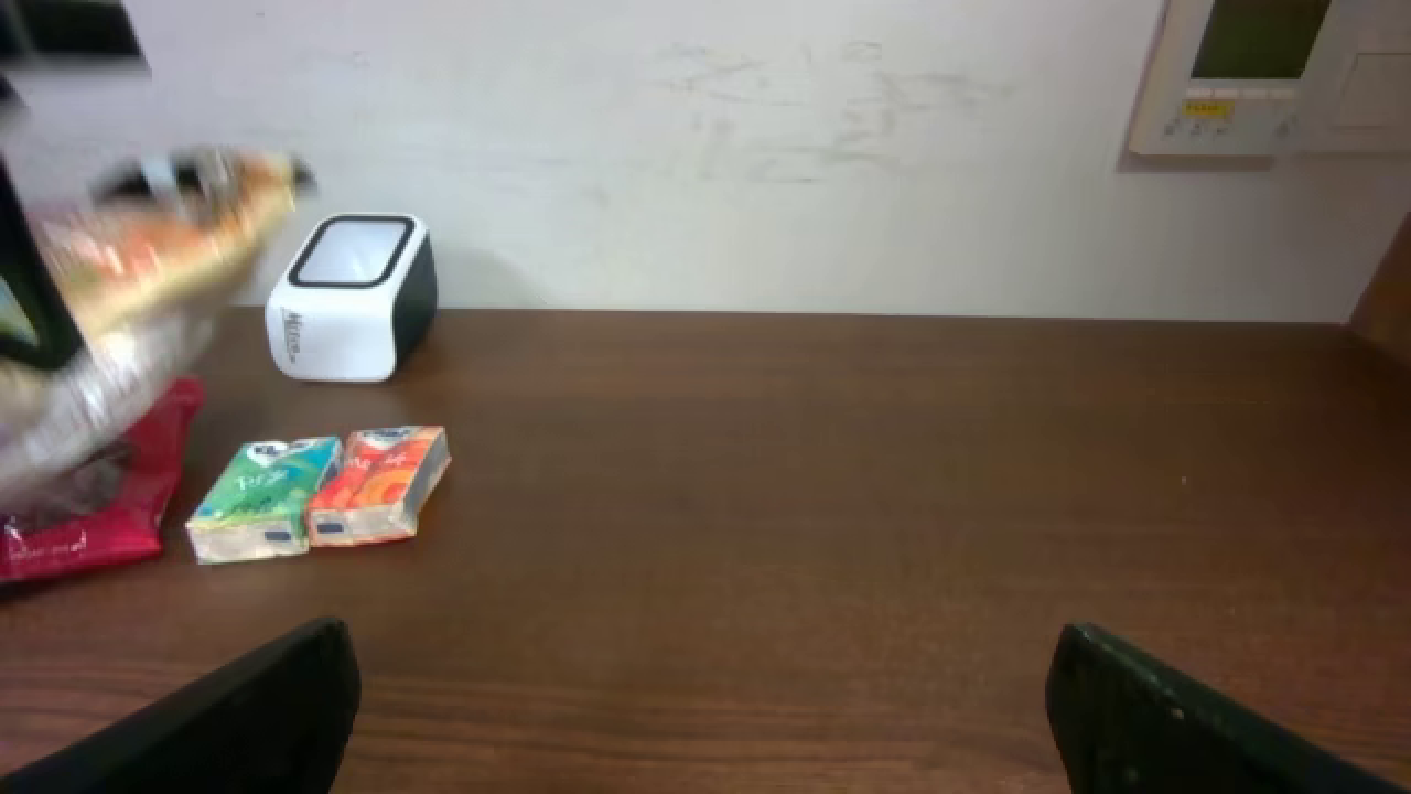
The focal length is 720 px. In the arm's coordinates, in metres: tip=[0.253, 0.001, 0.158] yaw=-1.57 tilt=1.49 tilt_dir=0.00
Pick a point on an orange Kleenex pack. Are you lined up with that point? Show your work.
Orange Kleenex pack: pixel (364, 508)
Where the gripper would land, going straight down: below the picture
Error right in the picture ≈ -0.164 m
Error up in the picture ≈ 0.211 m
Picture right, in the arm's axes = (cos(yaw), sin(yaw)) = (cos(-1.57), sin(-1.57)) = (0.001, -1.000)
Picture up, in the arm's axes = (-sin(yaw), cos(yaw)) = (1.000, 0.001)
Move = error right · picture right + error up · picture up = -0.164 · (0.001, -1.000) + 0.211 · (1.000, 0.001) = (0.211, 0.164) m
New position = tip + move = (0.253, 0.001) + (0.211, 0.164) = (0.464, 0.165) m
Distance to move = √(0.211² + 0.164²) = 0.267 m
Lined up (within 0.02 m)? 0.267 ≥ 0.02, so no
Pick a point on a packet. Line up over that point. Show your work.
Packet: pixel (248, 521)
Where the gripper would land, going straight down: below the picture
Error right in the picture ≈ -0.216 m
Error up in the picture ≈ 0.200 m
Picture right, in the arm's axes = (cos(yaw), sin(yaw)) = (cos(-1.57), sin(-1.57)) = (0.001, -1.000)
Picture up, in the arm's axes = (-sin(yaw), cos(yaw)) = (1.000, 0.001)
Move = error right · picture right + error up · picture up = -0.216 · (0.001, -1.000) + 0.200 · (1.000, 0.001) = (0.200, 0.216) m
New position = tip + move = (0.253, 0.001) + (0.200, 0.216) = (0.453, 0.217) m
Distance to move = √(0.200² + 0.216²) = 0.294 m
Lined up before the move (within 0.02 m)? 0.294 ≥ 0.02, so no
